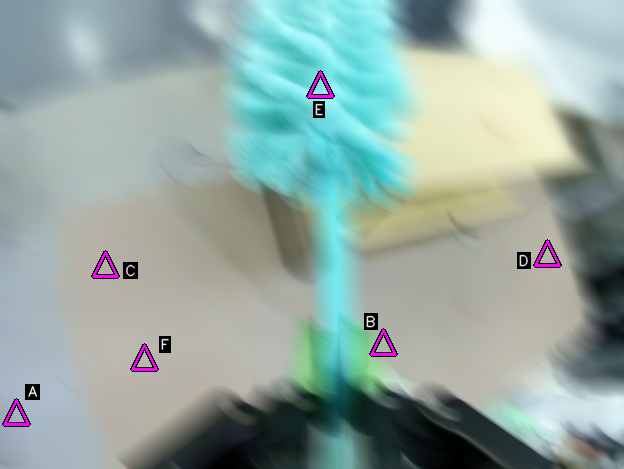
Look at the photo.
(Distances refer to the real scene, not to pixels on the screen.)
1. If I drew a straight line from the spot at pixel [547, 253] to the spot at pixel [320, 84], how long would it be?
96.2 cm.
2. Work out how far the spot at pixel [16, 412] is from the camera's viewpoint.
44.4 cm.
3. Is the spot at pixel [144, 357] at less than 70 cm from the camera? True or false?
True.
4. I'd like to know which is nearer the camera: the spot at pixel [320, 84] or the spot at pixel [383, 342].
The spot at pixel [320, 84].
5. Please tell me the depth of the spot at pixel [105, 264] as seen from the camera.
57.2 cm.
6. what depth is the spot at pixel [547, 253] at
85.8 cm.
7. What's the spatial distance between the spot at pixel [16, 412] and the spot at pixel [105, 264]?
32.2 cm.
